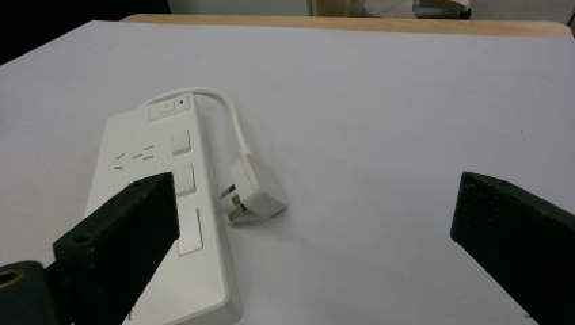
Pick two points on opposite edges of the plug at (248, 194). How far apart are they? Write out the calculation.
True size ≈ 3.4 cm
Opposite edges: (233, 179), (270, 216)
Apparent size = √((270 - 233)² + (216 - 179)²) = 52 px
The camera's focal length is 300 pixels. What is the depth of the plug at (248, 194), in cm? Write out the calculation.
Depth = focal length · true size / apparent size = 300 · 3.4 / 52 = 19.6 cm
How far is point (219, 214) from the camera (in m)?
0.195
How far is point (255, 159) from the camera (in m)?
0.201
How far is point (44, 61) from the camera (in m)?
0.485
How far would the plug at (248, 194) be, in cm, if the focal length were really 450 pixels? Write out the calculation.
Depth = focal length · true size / apparent size = 450 · 3.4 / 52 = 29.4 cm
